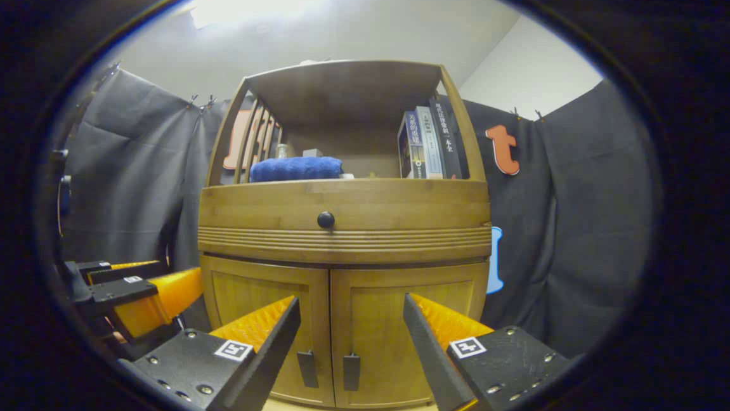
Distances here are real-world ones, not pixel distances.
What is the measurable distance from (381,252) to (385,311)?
0.340 feet

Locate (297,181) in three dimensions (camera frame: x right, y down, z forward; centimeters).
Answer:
(-10.4, -4.3, 30.1)

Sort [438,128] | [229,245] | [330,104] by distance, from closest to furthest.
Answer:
[229,245], [438,128], [330,104]

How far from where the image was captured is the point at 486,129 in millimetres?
904

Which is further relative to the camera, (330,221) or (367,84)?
(367,84)

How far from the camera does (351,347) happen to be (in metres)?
0.250

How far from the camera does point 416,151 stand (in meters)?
0.468

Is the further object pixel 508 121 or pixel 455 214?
pixel 508 121

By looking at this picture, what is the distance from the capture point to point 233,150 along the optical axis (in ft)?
2.558

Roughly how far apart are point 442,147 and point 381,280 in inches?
14.55

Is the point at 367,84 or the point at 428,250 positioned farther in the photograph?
the point at 367,84

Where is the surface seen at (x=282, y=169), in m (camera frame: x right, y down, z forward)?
(-0.148, -0.075, 0.341)

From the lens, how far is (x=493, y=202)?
0.859 meters

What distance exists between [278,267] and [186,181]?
96.2 centimetres

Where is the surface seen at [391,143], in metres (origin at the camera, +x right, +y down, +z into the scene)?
(0.096, -0.247, 0.683)

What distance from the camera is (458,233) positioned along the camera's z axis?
28.2 cm

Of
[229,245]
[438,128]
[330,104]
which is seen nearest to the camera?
[229,245]

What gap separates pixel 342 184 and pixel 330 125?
552 mm

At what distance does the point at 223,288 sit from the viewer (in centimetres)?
26.5

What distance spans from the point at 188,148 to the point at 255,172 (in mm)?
912

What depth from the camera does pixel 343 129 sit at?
0.729 meters

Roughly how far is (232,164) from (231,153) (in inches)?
2.55

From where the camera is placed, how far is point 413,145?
1.567ft
